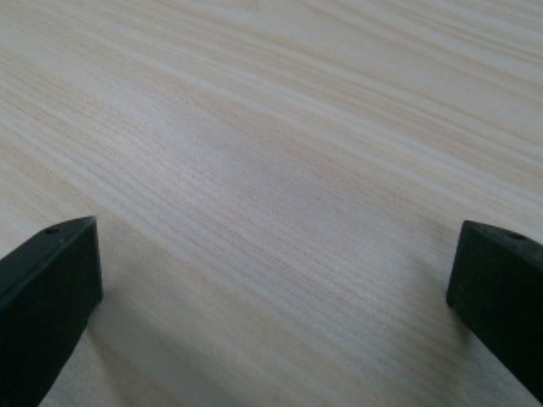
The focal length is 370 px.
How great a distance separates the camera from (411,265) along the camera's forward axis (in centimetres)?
10.6

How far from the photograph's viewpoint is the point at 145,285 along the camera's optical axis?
0.097 metres

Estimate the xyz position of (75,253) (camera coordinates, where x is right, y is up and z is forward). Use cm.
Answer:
(-3.8, -1.0, 6.8)

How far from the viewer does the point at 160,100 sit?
12.7cm

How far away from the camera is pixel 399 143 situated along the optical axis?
12.6 cm

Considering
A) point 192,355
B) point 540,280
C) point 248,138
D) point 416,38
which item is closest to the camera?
point 540,280

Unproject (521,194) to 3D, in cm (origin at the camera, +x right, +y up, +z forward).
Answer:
(7.6, 0.3, 12.0)

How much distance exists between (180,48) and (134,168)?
0.056m

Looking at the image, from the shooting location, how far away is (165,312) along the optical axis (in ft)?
0.309

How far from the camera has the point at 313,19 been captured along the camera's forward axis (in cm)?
15.3

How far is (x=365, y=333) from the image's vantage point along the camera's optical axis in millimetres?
97

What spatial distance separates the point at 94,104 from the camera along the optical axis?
0.124 meters

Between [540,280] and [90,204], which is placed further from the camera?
[90,204]

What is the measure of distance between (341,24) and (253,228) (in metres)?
0.097

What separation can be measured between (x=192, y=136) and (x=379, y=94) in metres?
0.068

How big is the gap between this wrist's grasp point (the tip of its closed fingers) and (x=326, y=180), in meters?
0.024

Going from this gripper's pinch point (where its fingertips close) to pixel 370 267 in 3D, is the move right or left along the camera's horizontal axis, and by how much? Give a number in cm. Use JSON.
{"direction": "right", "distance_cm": 2.9}

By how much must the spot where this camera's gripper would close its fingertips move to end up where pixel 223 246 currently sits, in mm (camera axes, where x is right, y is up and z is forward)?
(-12, -6, -9)

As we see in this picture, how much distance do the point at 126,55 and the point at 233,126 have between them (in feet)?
0.177

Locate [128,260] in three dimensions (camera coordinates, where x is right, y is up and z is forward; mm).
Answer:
(-40, -16, 100)

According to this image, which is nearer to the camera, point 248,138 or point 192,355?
point 192,355

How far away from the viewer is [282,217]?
11.0 cm

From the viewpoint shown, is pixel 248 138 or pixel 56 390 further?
pixel 248 138

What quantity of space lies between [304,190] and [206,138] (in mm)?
37

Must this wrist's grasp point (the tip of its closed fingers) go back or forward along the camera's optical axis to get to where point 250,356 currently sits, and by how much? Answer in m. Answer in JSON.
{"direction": "back", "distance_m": 0.021}

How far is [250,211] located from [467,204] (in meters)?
0.066

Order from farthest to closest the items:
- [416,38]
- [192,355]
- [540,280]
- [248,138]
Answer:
1. [416,38]
2. [248,138]
3. [192,355]
4. [540,280]
